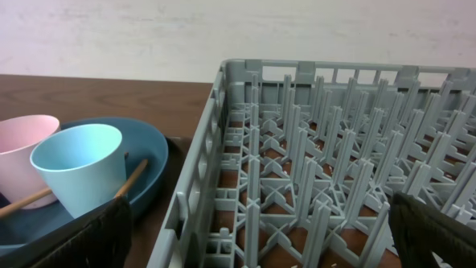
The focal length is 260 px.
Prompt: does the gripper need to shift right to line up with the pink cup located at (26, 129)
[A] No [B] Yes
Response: A

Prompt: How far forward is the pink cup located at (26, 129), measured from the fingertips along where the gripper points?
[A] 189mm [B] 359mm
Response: A

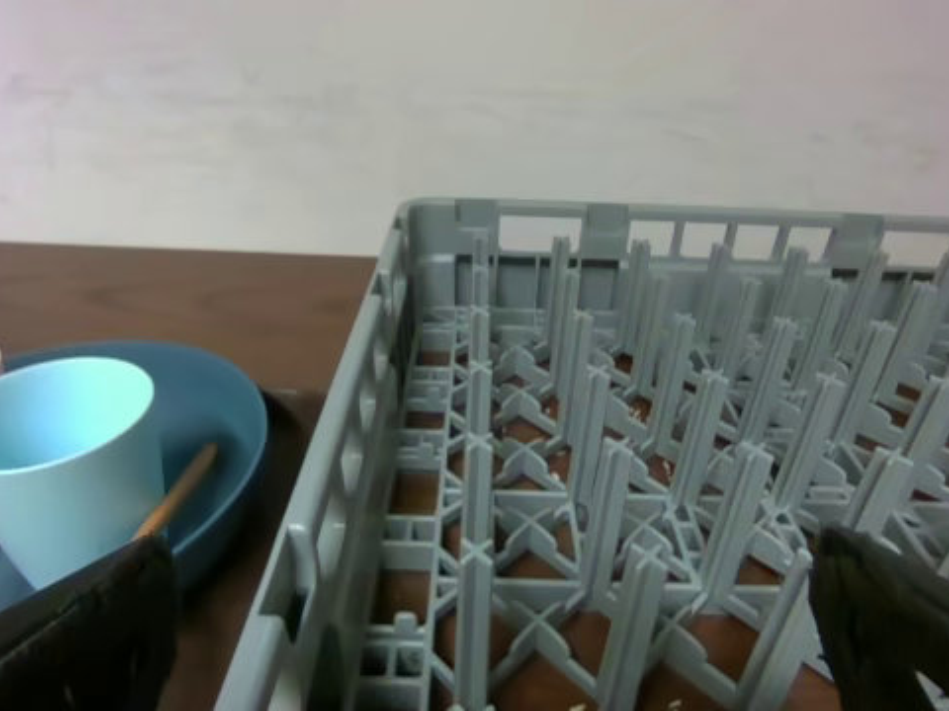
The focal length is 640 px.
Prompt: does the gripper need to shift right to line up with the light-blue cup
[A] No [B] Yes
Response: A

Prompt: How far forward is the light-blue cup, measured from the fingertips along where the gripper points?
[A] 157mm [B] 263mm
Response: A

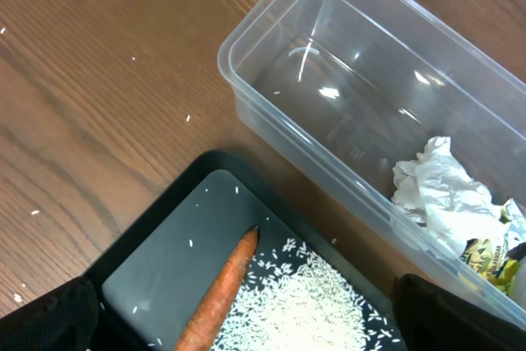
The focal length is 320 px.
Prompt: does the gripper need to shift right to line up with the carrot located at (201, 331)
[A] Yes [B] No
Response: B

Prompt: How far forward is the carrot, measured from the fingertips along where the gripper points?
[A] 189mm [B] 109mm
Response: B

